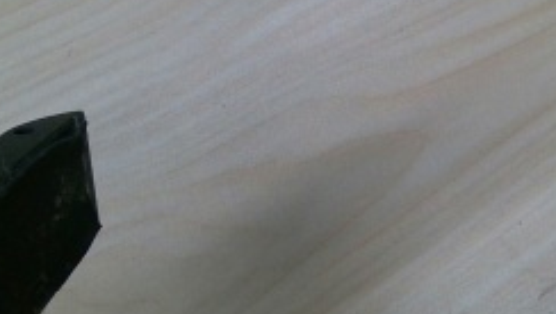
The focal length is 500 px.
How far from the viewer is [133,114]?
0.513ft

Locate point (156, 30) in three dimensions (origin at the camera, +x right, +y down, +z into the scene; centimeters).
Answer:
(-3.9, -4.1, 16.1)

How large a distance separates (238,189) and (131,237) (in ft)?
0.113

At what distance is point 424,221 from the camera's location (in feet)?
0.490

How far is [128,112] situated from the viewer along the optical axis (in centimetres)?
15.7

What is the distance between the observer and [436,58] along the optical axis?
0.517ft

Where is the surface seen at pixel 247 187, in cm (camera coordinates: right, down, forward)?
(-0.9, 0.9, 15.2)

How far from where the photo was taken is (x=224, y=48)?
0.159 m

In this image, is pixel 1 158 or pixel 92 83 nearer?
pixel 1 158

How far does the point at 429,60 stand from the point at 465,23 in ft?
0.060

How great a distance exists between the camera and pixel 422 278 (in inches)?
5.77

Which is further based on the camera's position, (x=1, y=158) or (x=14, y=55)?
(x=14, y=55)

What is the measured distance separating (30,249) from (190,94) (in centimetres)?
8.8

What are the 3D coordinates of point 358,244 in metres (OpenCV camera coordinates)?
(0.024, 0.026, 0.149)

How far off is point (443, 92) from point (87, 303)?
0.411 feet

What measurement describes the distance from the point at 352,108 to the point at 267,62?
31 millimetres

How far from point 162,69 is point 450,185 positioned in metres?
0.097

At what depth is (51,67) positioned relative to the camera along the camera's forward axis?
159mm

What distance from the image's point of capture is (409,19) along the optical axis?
16.0 centimetres

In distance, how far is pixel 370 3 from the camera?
6.34 inches

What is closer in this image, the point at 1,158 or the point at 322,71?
the point at 1,158
